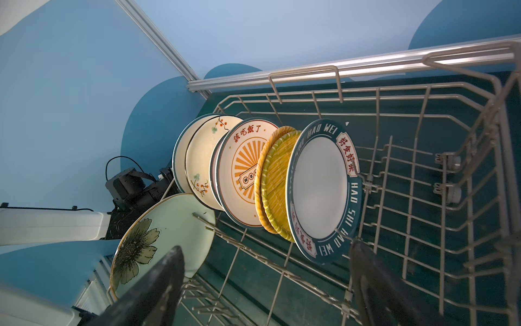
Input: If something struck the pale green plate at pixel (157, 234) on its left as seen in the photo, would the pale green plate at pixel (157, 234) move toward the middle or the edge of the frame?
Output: the middle
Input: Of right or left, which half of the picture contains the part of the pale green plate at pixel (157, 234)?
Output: left
